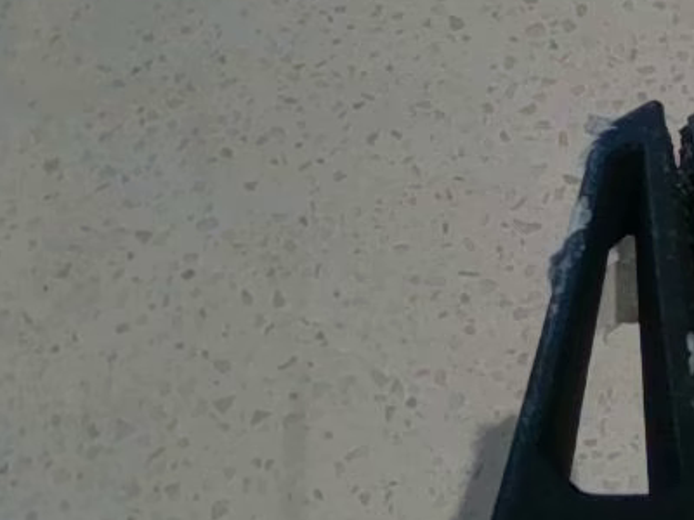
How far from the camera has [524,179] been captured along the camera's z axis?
0.909 ft

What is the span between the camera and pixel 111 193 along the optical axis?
30.5 centimetres

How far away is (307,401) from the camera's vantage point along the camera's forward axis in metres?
0.27

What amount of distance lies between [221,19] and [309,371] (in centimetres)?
11.1

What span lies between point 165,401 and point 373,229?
0.206ft

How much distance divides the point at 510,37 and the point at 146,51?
10.2 cm

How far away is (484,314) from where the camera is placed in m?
0.26

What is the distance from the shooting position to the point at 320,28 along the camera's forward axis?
0.31m

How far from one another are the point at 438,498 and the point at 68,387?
93 mm

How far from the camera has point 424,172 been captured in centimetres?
28.5

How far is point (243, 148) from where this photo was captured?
30.2 centimetres

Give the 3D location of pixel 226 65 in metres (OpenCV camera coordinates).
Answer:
(-0.032, -0.054, 0.315)

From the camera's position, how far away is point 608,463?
9.70 inches

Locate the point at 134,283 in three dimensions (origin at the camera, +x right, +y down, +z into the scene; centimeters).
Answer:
(-5.0, 0.5, 29.1)

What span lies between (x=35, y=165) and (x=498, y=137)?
12.3 cm

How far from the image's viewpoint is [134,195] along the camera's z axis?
303 millimetres

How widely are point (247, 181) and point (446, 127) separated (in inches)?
2.08

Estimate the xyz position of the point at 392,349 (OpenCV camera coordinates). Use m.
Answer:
(0.011, 0.020, 0.266)
